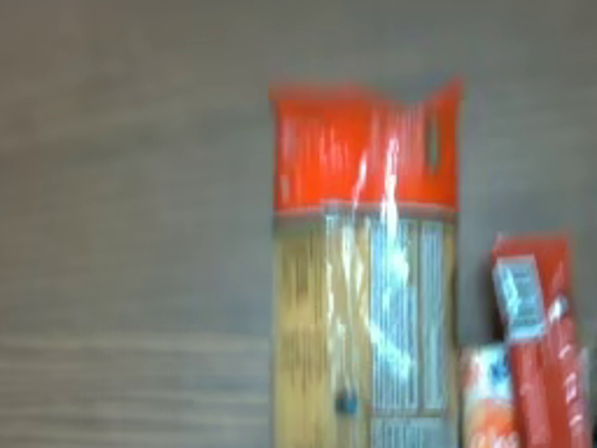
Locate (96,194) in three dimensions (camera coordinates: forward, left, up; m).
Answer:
(0.366, 0.095, 0.013)

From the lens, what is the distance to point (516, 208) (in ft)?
1.139

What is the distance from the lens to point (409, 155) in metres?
0.315

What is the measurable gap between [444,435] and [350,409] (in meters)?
0.039

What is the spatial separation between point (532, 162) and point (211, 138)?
151 millimetres

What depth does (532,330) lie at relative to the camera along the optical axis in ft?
0.987

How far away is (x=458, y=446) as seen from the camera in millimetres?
308

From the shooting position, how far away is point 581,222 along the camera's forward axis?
1.126ft

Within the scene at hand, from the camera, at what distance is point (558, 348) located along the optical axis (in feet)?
0.984

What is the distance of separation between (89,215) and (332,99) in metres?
0.128

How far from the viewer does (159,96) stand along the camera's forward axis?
1.224 ft

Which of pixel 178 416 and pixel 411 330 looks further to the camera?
pixel 178 416

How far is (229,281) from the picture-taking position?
35.3 cm

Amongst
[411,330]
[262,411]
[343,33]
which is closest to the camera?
[411,330]

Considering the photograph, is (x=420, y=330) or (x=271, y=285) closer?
(x=420, y=330)

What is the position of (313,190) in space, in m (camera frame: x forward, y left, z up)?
(0.323, -0.007, 0.014)

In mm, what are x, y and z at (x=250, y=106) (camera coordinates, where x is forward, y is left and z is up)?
(368, 22, 55)

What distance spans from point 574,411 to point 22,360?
24.8 cm

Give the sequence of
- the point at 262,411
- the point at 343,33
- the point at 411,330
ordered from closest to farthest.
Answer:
the point at 411,330
the point at 262,411
the point at 343,33

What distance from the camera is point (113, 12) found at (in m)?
0.383

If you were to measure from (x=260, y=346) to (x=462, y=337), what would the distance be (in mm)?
93

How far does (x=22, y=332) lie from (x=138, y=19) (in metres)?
0.160
